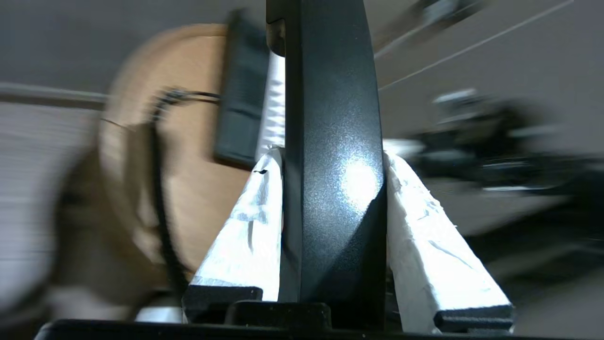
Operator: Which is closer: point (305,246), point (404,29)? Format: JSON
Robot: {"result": "point (305,246)"}
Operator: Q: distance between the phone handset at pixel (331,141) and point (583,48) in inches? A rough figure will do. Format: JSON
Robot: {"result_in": 36}
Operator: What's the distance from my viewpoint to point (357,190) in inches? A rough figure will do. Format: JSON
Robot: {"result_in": 4}
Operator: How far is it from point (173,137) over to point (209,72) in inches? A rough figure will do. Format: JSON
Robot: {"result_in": 4}
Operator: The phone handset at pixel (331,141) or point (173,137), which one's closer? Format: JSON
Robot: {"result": "phone handset at pixel (331,141)"}
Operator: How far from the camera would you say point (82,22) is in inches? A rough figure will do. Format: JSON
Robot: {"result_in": 20}
